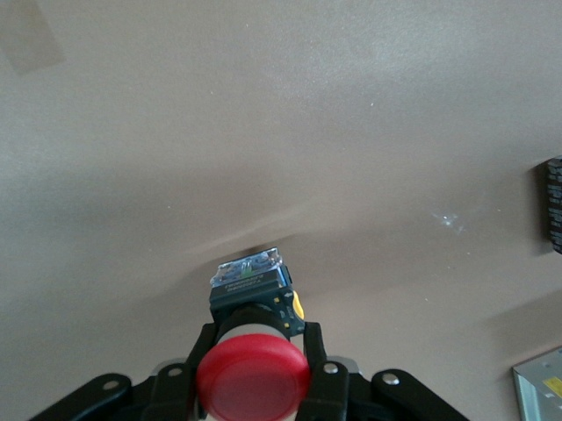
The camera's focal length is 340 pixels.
The photo places the red cap at pixel <253, 381> at a depth of 111 mm.
The distance between the lens and the point at <382, 279> is 215 mm.
The point at <327, 229> is at a depth of 201 mm.
The point at <460, 289> sits 225 mm from the camera.
Measured from the camera, the point at <407, 123> is 193 mm away.
The depth of the point at <17, 324> is 188 mm.
From the viewpoint of this photo, the point at <509, 21> is 187 mm away.
